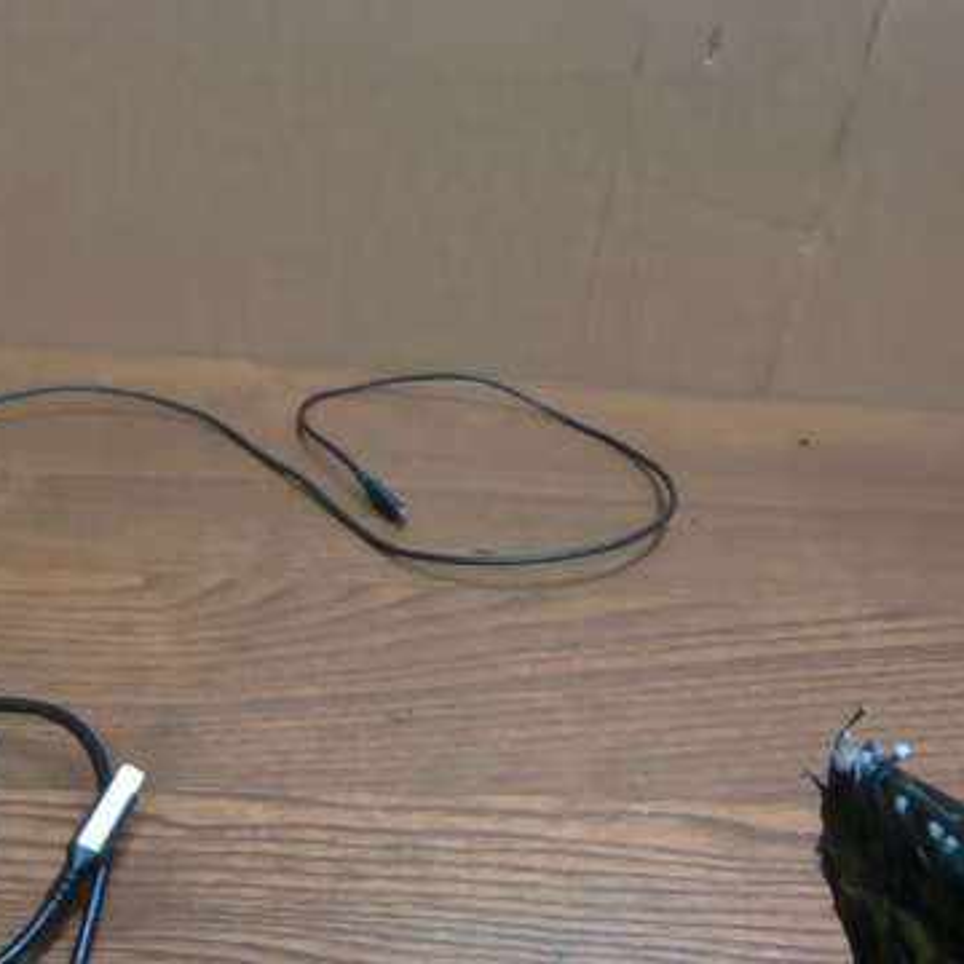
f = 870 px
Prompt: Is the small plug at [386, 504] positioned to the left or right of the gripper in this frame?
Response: Left

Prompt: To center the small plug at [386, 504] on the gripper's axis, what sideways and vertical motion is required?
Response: Left 1.5 cm, down 13.8 cm

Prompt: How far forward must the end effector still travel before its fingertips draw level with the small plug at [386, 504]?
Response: Roughly 33.3 cm

